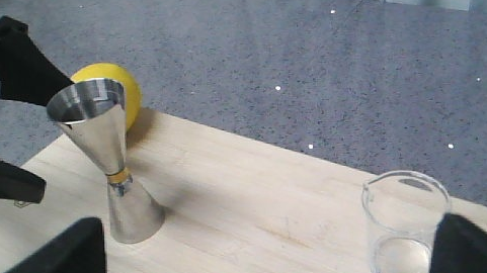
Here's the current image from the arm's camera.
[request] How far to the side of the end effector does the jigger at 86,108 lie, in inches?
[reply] 4.6 in to the left
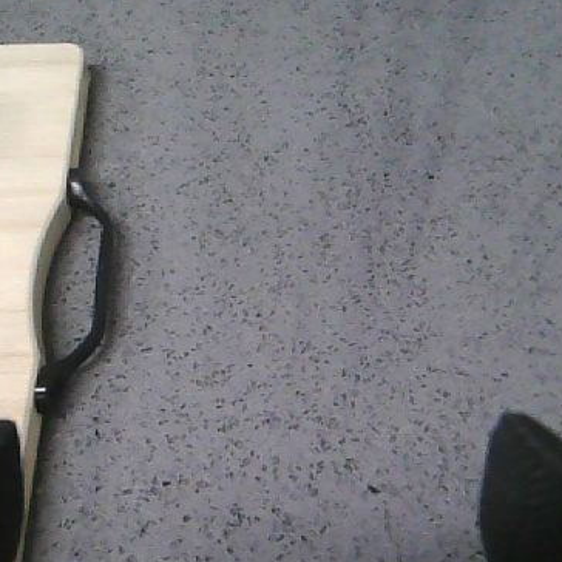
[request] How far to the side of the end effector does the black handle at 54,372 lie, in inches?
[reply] 3.0 in to the left
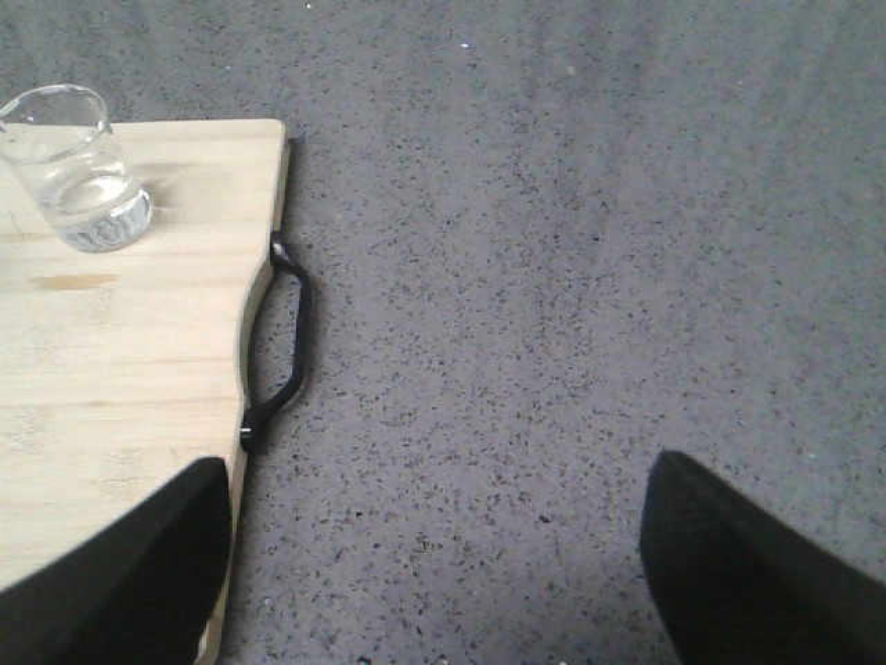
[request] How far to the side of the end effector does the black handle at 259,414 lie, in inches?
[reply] 3.0 in to the left
